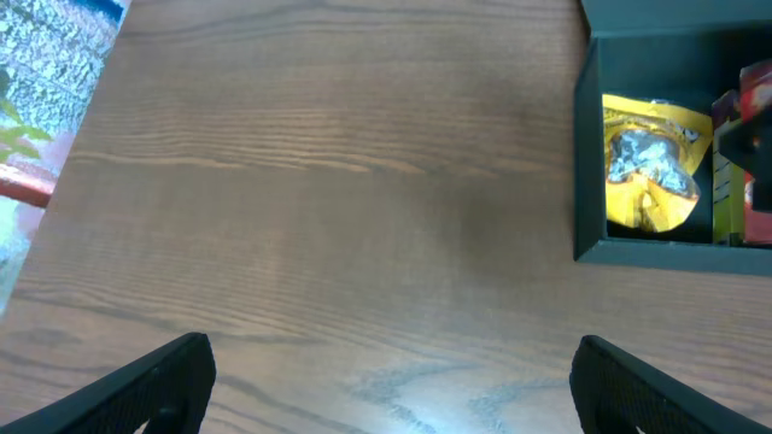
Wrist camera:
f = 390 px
How far is the box at column 671, row 48 from the end effector fingertips in centimeters? Just the number.
37.9
How far is the yellow candy bag at column 658, row 138 from the end effector fingertips in centimeters? Just the number.
32.9
